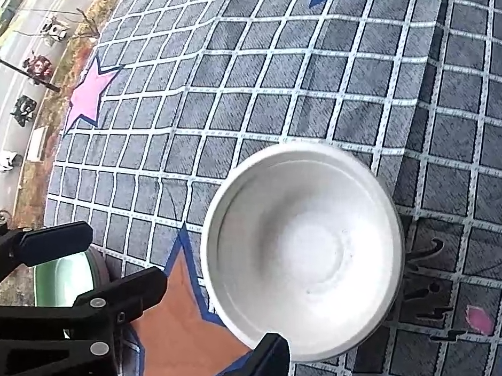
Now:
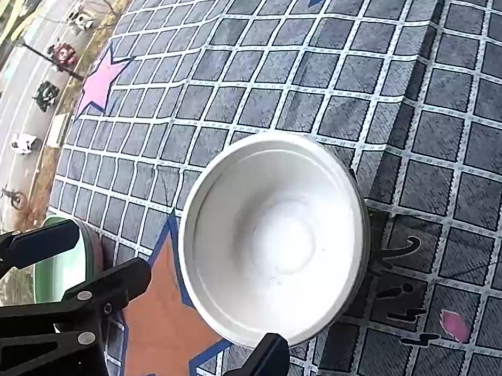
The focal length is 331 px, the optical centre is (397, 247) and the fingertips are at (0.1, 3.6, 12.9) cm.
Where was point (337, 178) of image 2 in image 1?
[368, 186]
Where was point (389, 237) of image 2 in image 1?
[413, 240]
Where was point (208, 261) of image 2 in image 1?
[232, 273]
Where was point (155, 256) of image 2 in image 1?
[168, 272]
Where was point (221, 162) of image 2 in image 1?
[242, 173]
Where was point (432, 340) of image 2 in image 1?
[460, 335]
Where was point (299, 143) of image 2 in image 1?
[325, 152]
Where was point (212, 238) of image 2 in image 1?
[235, 250]
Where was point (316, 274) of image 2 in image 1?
[347, 282]
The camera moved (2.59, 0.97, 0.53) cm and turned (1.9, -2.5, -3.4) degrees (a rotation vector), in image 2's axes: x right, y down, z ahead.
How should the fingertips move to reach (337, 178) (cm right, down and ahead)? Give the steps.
Match in image 1: (368, 186)
Lens distortion: small
Without the rotation = (368, 186) rotated by (-1.9, 2.5, 3.4) degrees = (386, 196)
Disparity in x = 386 - 337 = 49 px
Pixels from centre = 386 - 397 = -11 px
Depth = (focal length × move right - pixels from centre × move ahead) / disparity = (331 × 2.59 - (-11) × 0.53) / 49 = (857.29 - (-5.83)) / 49 = 863.12 / 49 = 17.6 cm
Right of the camera = (x - centre x) × depth / focal length = (337 - 397) × 17.6 / 331 = -3.2 cm
Down from the camera = (y - centre y) × depth / focal length = (178 - 247) × 17.6 / 331 = -3.7 cm
From the fingertips = (right, down, depth) - fingertips = (-3.2, -3.7, 17.6) - (0.1, 3.6, 12.9) = (-3.3, -7.3, 4.7) cm
Is that point where the fingertips would close? no
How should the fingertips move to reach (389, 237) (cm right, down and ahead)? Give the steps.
Match in image 1: (413, 240)
Lens distortion: small
Without the rotation = (413, 240) rotated by (-1.9, 2.5, 3.4) degrees = (428, 252)
Disparity in x = 428 - 389 = 39 px
Pixels from centre = 428 - 397 = 31 px
Depth = (focal length × move right - pixels from centre × move ahead) / disparity = (331 × 2.59 - 31 × 0.53) / 39 = (857.29 - 16.43) / 39 = 840.86 / 39 = 21.6 cm
Right of the camera = (x - centre x) × depth / focal length = (389 - 397) × 21.6 / 331 = -0.5 cm
Down from the camera = (y - centre y) × depth / focal length = (237 - 247) × 21.6 / 331 = -0.7 cm
From the fingertips = (right, down, depth) - fingertips = (-0.5, -0.7, 21.6) - (0.1, 3.6, 12.9) = (-0.6, -4.3, 8.7) cm
Is that point where the fingertips would close? no
